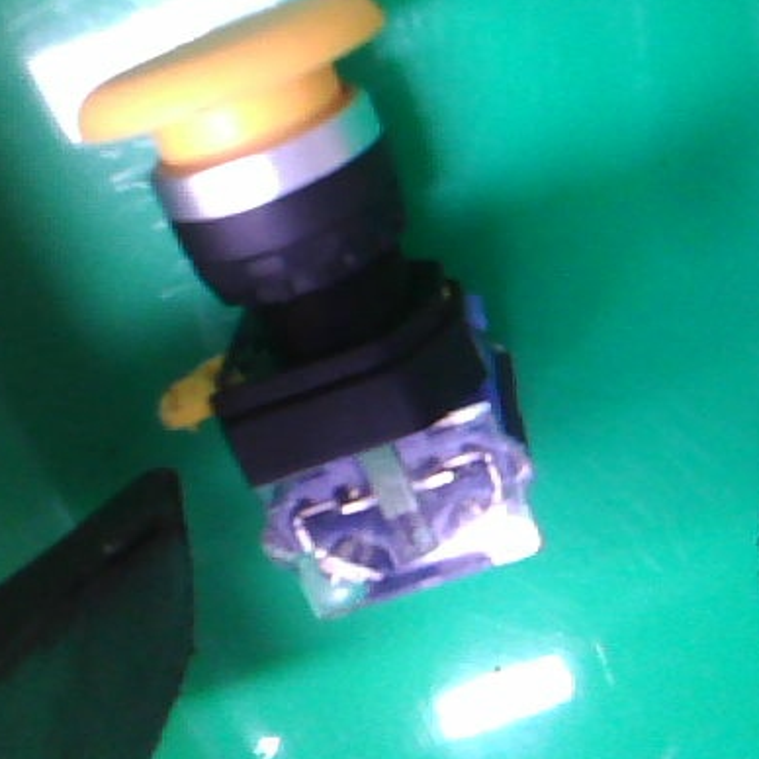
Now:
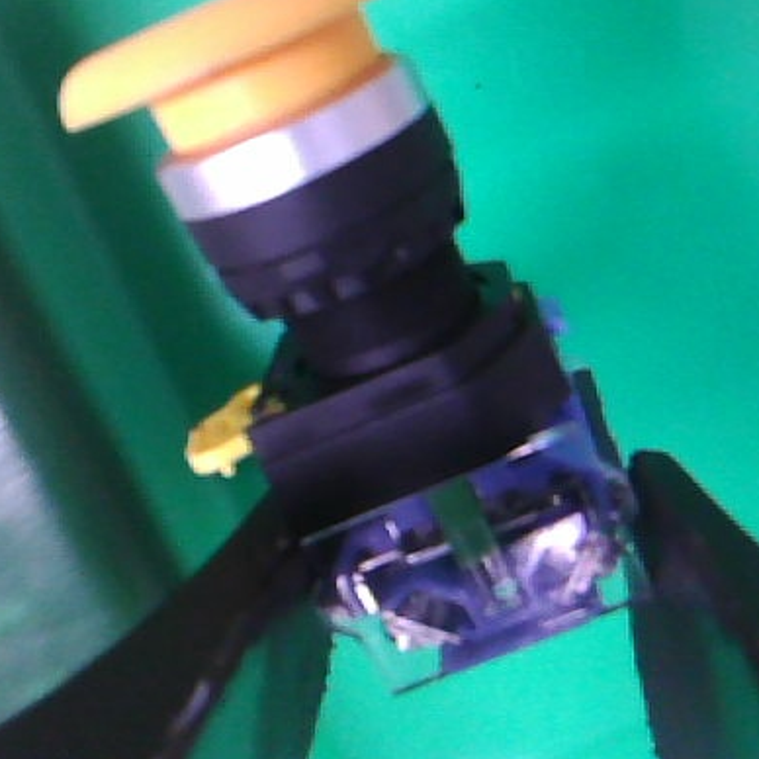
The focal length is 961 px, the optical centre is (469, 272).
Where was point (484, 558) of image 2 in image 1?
moved
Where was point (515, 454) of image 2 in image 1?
moved
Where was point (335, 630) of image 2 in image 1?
on the gripper
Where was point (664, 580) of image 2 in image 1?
on the gripper
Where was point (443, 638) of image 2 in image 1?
moved
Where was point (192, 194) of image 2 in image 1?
moved
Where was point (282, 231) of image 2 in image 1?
moved
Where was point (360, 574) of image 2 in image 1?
on the gripper
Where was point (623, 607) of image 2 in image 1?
on the gripper
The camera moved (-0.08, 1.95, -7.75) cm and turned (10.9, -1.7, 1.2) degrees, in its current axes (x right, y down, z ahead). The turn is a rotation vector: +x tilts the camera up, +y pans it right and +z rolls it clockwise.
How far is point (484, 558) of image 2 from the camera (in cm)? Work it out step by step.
Match in image 1: it moved, so can't triangulate
Estimated depth ≈ 10.2 cm
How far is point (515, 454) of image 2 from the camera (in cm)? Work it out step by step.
Match in image 1: it moved, so can't triangulate
Estimated depth ≈ 9.9 cm
